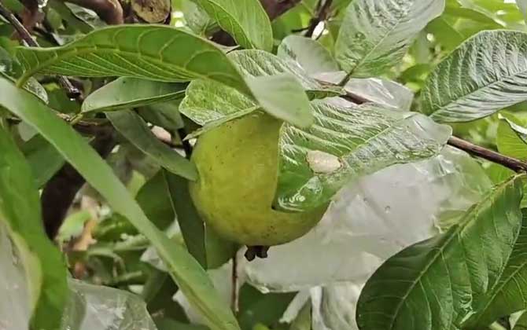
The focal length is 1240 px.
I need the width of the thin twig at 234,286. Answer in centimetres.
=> Just about 0.3 centimetres.
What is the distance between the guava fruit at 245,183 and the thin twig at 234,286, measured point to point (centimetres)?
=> Roughly 22.3 centimetres in a straight line.
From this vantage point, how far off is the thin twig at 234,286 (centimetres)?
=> I'd say 88.1 centimetres.
